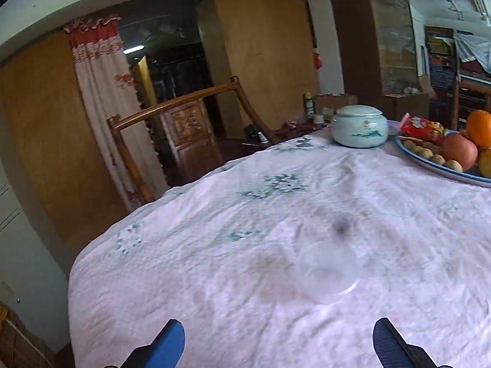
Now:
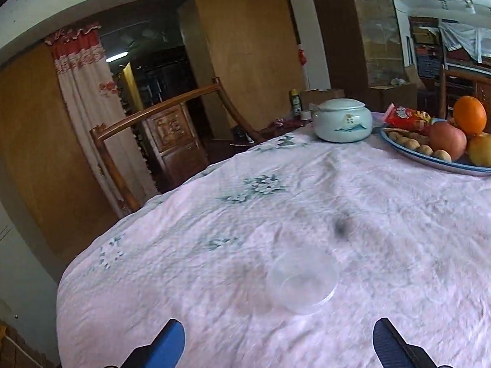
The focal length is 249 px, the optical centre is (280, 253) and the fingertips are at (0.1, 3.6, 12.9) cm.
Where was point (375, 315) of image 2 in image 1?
[392, 308]
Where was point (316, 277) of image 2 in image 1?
[338, 270]
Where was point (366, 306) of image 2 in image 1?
[383, 299]
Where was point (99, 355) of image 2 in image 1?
[116, 337]
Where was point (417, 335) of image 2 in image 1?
[428, 328]
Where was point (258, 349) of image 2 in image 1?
[282, 335]
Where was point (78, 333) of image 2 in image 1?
[92, 317]
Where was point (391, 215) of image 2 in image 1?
[406, 218]
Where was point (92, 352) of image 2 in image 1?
[108, 335]
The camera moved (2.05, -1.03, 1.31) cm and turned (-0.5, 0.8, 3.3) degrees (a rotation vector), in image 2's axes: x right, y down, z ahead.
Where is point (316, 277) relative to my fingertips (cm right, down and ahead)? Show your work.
Match in image 1: (338, 270)
Lens distortion: small
Without the rotation = (338, 270) rotated by (0.5, -0.8, -3.3) degrees = (335, 265)
Parallax in x = 335 - 316 = 19 px
Pixels from centre = 335 - 280 = 55 px
Depth = (focal length * move right - pixels from centre * move ahead) / parallax = (249 * 2.05 - 55 * 1.31) / 19 = (510.45 - 72.05) / 19 = 438.4 / 19 = 23.1 cm
Right of the camera = (x - centre x) * depth / focal length = (316 - 280) * 23.1 / 249 = 3.3 cm
Down from the camera = (y - centre y) * depth / focal length = (277 - 253) * 23.1 / 249 = 2.2 cm
Offset = (right, down, depth) - fingertips = (3.3, 2.2, 23.1) - (0.1, 3.6, 12.9) = (3.2, -1.4, 10.2) cm
Is that point where the fingertips would close? no
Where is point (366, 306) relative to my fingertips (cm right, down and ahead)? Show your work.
Match in image 1: (383, 299)
Lens distortion: too large to triangulate
Estimated depth ~ 19.7 cm
Right of the camera ~ 7.2 cm
Down from the camera ~ 4.5 cm
Offset = (right, down, depth) - fingertips = (7.2, 4.5, 19.7) - (0.1, 3.6, 12.9) = (7.1, 0.9, 6.8) cm
Is that point where the fingertips would close? no
